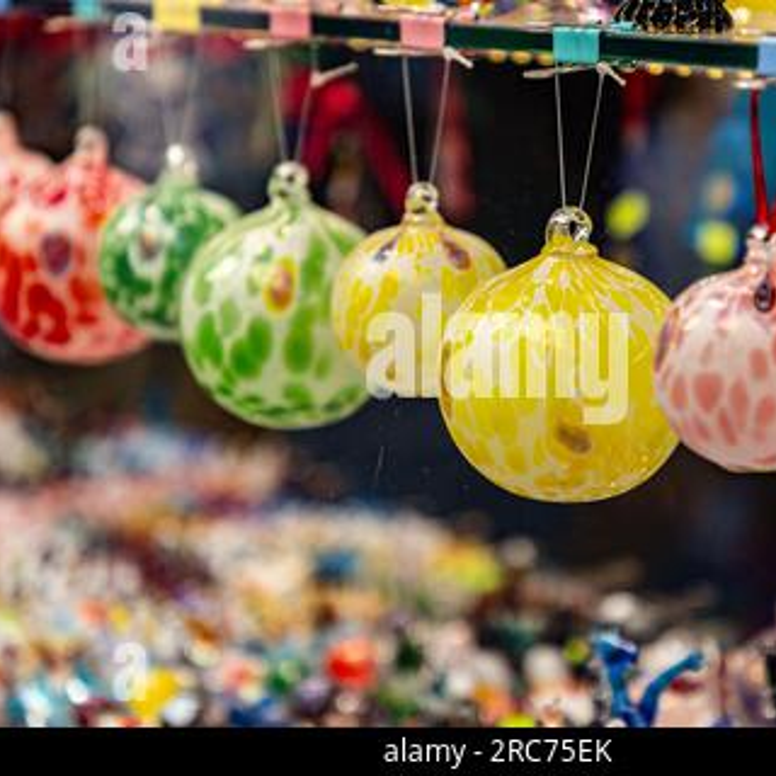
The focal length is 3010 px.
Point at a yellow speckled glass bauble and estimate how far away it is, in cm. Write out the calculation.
Position in the image: (558, 374)
Opposite edges: (556, 500), (561, 209)
Apparent size = √((561 - 556)² + (500 - 209)²) = 291 px
Actual size ≈ 9.7 cm
Distance from the camera = focal length × actual size / apparent size = 3010 × 9.7 / 291 = 100.3 cm
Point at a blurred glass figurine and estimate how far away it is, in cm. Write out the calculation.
Position in the image: (622, 672)
Opposite edges: (592, 641), (658, 697)
Apparent size = √((658 - 592)² + (697 - 641)²) = 87 px
Actual size ≈ 3.5 cm
Distance from the camera = focal length × actual size / apparent size = 3010 × 3.5 / 87 = 121.1 cm
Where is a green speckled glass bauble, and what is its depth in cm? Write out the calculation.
Position in the image: (272, 314)
Opposite edges: (272, 428), (275, 170)
Apparent size = √((275 - 272)² + (428 - 170)²) = 258 px
Actual size ≈ 9.7 cm
Distance from the camera = focal length × actual size / apparent size = 3010 × 9.7 / 258 = 113.2 cm
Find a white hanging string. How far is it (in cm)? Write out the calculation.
Position in the image: (558, 132)
Opposite edges: (556, 71), (563, 207)
Apparent size = √((563 - 556)² + (207 - 71)²) = 136 px
Actual size ≈ 5.0 cm
Distance from the camera = focal length × actual size / apparent size = 3010 × 5.0 / 136 = 110.7 cm
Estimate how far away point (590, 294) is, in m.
1.007
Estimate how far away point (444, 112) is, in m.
1.336
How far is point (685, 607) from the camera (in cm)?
156.7
